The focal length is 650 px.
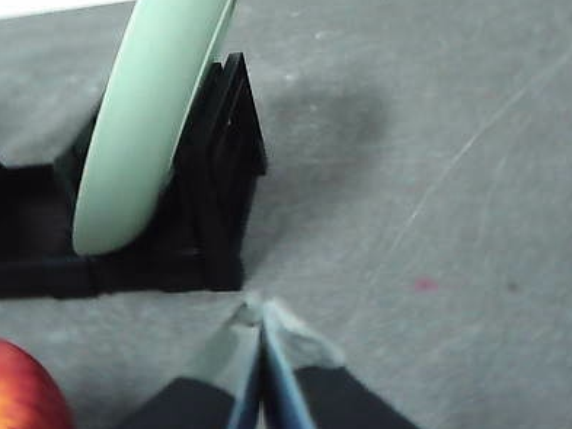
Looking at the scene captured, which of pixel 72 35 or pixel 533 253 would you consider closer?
pixel 533 253

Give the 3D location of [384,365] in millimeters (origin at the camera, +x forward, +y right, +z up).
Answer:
(276, 41, -62)

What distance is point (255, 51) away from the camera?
576 mm

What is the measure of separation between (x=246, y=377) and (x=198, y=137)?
7.90 inches

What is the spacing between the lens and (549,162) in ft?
1.21

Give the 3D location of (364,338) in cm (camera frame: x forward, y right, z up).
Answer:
(28.9, 3.4, -5.4)

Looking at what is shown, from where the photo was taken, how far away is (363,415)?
0.09 metres

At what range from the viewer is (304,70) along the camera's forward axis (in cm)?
52.6

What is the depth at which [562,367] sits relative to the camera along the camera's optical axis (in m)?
0.26

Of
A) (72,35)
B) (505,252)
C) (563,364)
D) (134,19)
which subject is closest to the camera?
(134,19)

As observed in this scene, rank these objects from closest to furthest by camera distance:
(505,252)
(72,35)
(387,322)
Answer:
(387,322) → (505,252) → (72,35)

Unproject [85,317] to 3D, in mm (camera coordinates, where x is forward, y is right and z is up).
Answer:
(332, -102, -52)

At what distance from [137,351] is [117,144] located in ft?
0.37

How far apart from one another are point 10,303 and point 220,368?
29.0cm

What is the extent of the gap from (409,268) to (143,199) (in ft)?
0.43

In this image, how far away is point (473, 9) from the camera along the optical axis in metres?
0.56

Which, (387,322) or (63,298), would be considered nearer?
(387,322)

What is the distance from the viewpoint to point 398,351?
280mm

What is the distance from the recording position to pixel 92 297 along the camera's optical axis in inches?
13.52

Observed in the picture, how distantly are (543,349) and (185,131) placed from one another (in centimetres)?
17.4

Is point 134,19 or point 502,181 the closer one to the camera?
point 134,19

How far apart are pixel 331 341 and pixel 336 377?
0.20m

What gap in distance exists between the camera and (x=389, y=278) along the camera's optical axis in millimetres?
316
